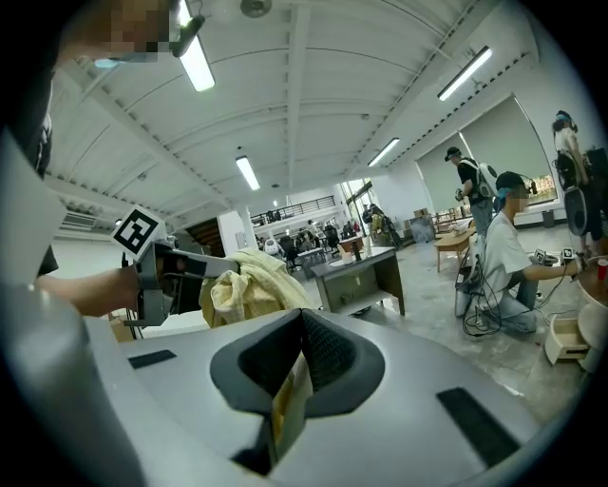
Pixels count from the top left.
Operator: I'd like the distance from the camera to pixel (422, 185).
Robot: 10.8 ft
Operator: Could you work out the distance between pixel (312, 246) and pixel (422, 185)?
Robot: 12.2 ft
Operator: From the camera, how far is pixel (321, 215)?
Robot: 14.8 ft
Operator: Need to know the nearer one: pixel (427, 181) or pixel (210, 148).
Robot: pixel (210, 148)
